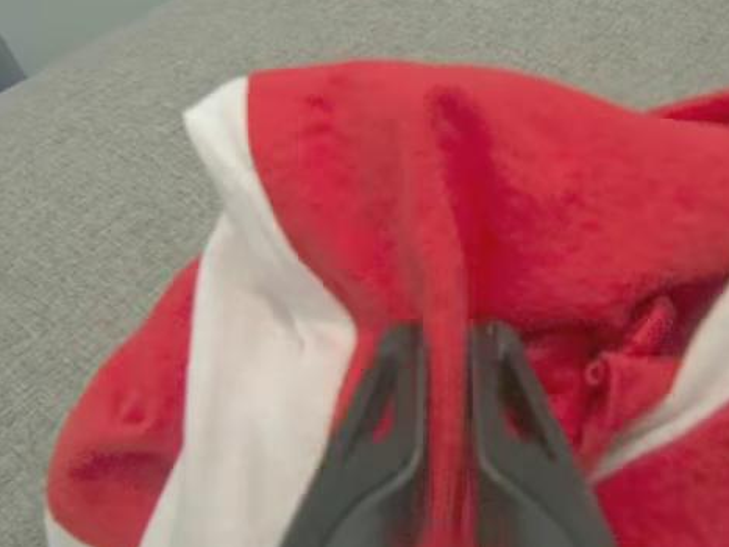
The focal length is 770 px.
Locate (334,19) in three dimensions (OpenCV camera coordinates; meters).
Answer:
(-0.010, -0.089, 0.274)

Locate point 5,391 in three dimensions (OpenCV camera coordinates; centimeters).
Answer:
(-8.1, 2.7, 17.7)

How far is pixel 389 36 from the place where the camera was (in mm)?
262

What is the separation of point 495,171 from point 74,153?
0.169 meters

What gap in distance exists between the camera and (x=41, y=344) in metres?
0.186

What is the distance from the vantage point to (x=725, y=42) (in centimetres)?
24.0

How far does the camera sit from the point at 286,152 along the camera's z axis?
119 millimetres

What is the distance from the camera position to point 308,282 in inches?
4.61

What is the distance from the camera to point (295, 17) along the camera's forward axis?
0.280 metres

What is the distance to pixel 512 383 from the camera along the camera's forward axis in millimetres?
90

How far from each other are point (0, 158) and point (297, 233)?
0.556 feet

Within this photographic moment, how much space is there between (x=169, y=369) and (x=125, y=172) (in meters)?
0.113

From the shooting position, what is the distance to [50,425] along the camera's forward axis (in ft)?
0.554

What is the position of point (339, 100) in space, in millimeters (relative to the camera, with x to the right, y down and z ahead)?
(-3, -27, 120)

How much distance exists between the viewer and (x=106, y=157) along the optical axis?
23.8 centimetres
